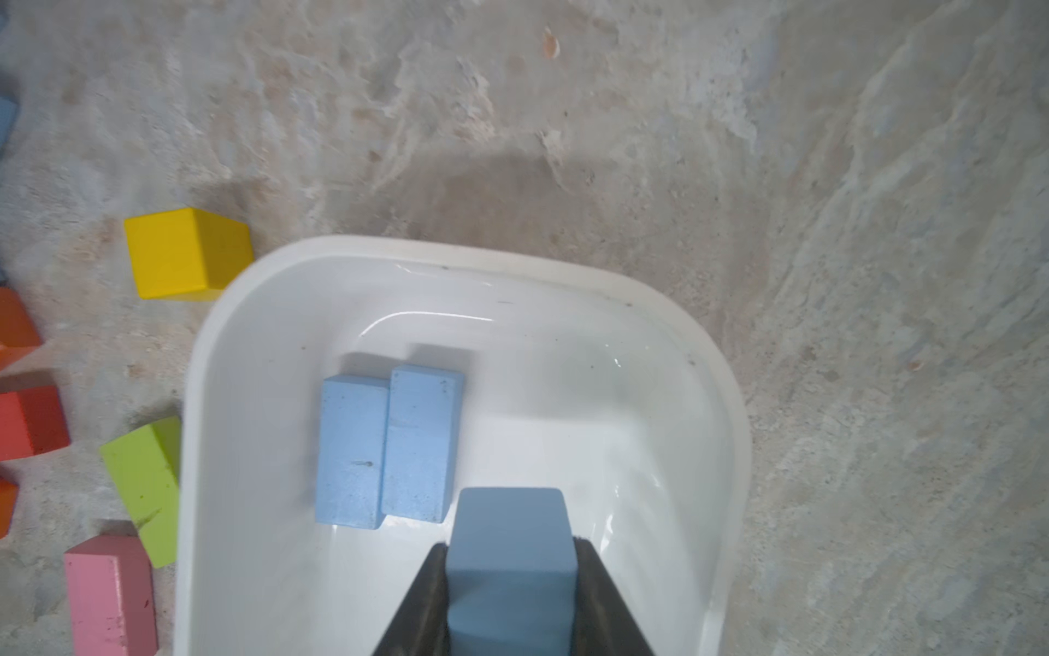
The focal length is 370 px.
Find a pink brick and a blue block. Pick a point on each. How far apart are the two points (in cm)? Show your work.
Pink brick: at (107, 563), depth ≈ 17.9 cm
Blue block: at (511, 568), depth ≈ 7.5 cm
Offset across the image ≈ 20.5 cm
Depth offset = 17.9 − 7.5 = 10.4 cm
Distance = √(offset across the image² + depth offset²) = √(20.5² + 10.4²) = 23.0 cm
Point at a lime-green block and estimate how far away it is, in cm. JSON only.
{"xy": [140, 456], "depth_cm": 17.2}
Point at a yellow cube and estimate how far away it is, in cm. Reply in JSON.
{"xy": [191, 247], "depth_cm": 14.6}
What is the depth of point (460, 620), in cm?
7.5
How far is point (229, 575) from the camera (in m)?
0.13
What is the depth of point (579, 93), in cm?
15.8
